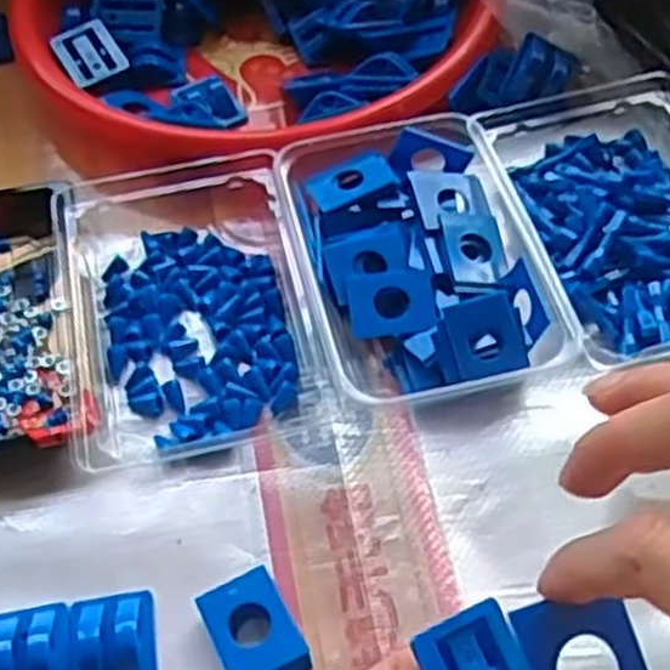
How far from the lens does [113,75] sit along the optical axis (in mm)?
581

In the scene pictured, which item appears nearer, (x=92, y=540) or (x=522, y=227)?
(x=92, y=540)

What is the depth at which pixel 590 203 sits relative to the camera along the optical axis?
1.622 ft

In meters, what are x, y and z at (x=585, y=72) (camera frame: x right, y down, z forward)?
(0.146, -0.154, 0.562)

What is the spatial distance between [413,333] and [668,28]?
9.75 inches

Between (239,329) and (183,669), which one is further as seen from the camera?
(239,329)

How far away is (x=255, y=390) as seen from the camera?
45.5cm

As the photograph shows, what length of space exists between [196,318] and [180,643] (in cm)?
16.1

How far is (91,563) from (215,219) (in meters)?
0.206

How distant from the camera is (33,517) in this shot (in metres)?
0.425

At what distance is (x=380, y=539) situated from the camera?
1.351 ft

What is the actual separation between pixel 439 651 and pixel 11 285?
1.043 feet

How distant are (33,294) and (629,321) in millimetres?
300

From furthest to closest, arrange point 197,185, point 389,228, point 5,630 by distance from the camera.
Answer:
1. point 197,185
2. point 389,228
3. point 5,630

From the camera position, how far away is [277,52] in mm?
604

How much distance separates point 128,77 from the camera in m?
0.583

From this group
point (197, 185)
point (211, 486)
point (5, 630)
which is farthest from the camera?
point (197, 185)

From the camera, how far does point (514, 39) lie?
0.572 metres

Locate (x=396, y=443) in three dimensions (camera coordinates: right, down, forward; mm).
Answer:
(28, 50, 442)

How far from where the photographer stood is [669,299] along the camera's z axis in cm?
46.8

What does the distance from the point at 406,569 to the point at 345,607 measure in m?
0.030

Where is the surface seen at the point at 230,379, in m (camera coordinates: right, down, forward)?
(-0.051, 0.021, 0.459)

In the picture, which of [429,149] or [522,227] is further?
[429,149]
